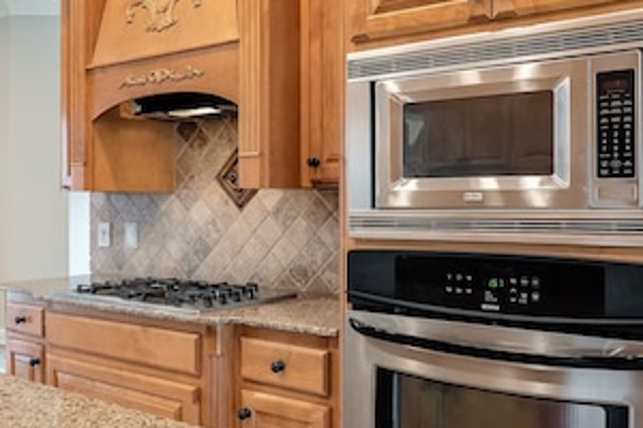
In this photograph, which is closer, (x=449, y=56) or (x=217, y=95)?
(x=449, y=56)

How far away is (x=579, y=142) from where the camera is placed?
1646 millimetres

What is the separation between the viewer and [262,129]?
7.90 ft

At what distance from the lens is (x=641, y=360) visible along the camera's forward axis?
158 centimetres

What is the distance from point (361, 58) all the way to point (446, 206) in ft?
1.54

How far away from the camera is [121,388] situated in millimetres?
2543

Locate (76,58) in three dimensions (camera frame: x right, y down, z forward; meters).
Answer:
(-1.08, -0.68, 2.98)

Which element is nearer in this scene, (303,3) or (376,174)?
(376,174)

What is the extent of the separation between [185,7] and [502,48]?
1.39m

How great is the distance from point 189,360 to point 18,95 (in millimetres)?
4490

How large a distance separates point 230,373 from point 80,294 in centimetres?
77

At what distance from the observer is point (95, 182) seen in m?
2.98

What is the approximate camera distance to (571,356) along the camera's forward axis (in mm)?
1646

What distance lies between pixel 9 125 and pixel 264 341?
465cm

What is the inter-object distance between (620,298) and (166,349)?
1.45 meters

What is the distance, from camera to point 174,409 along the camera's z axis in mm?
2396

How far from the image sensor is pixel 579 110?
1.64 meters

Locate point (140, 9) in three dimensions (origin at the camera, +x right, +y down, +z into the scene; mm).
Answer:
(-747, -840, 2810)

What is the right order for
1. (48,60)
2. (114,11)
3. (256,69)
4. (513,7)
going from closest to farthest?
(513,7) → (256,69) → (114,11) → (48,60)

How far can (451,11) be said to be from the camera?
1.80m

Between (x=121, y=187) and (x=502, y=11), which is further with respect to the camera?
(x=121, y=187)

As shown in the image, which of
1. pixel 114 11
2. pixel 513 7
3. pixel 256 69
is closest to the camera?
pixel 513 7

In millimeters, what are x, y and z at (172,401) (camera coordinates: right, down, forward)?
(-520, 646, 2400)
